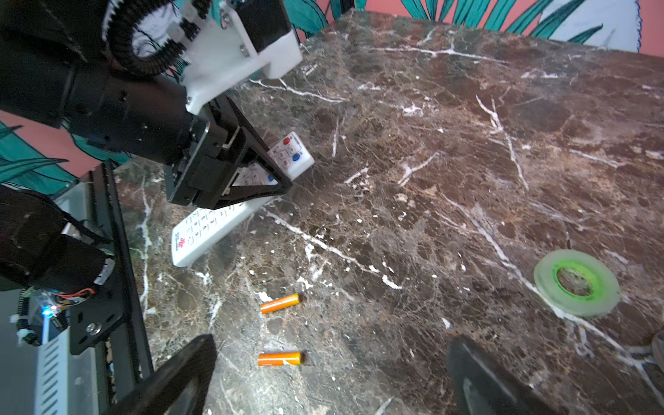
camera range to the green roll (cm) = 19.5
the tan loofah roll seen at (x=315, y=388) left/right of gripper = Not visible.
